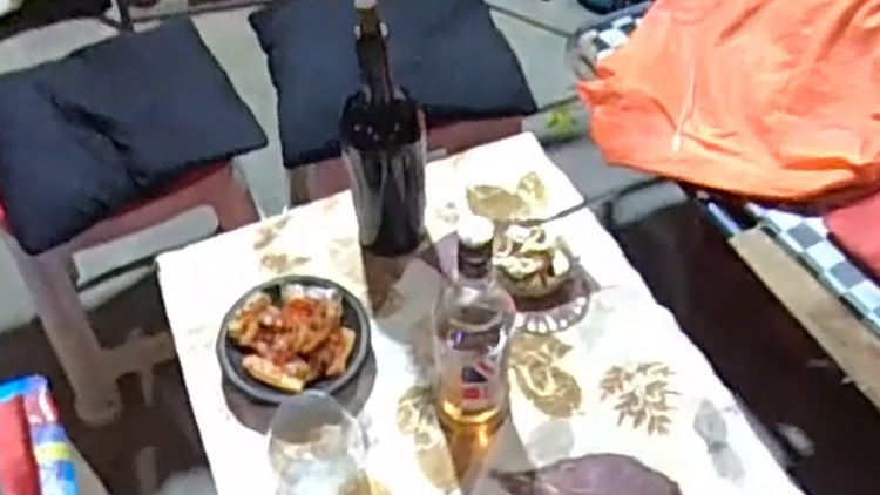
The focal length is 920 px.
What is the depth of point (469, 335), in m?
0.804
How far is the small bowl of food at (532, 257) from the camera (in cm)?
103.1
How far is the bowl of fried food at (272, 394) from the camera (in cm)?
96.7
